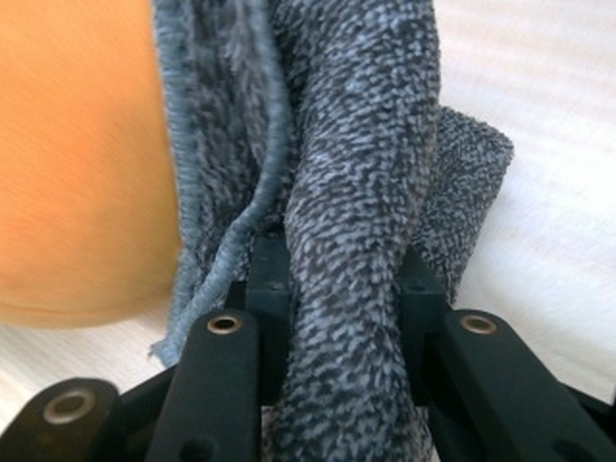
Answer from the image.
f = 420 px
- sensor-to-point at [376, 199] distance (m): 0.069
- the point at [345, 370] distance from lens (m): 0.064
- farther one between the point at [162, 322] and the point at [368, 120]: point at [162, 322]
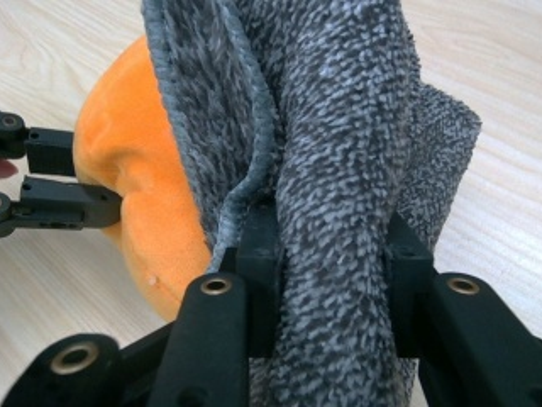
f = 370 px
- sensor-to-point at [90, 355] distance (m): 0.057
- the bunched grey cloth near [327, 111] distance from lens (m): 0.075
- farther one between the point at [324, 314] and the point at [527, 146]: point at [527, 146]
